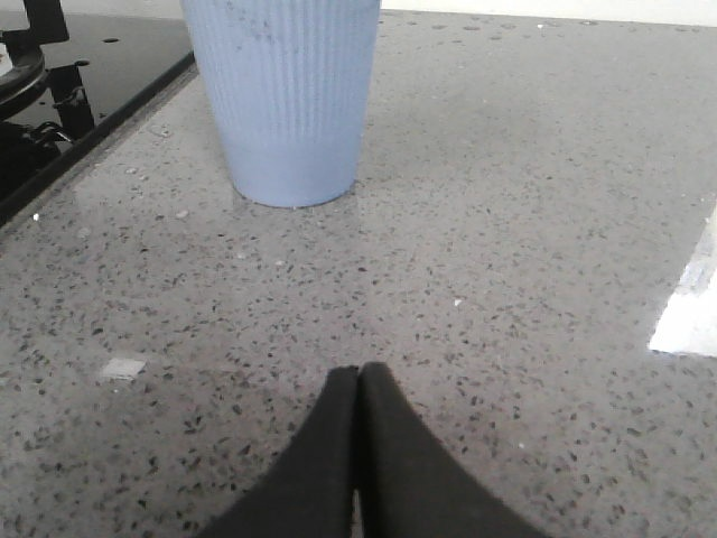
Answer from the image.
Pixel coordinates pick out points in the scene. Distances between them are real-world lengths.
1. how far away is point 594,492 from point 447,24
0.418 m
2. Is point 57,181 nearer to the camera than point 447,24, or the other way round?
Point 57,181
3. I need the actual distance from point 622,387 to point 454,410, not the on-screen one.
0.052 m
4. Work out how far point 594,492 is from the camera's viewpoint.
0.136 m
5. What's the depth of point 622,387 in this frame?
0.163 m
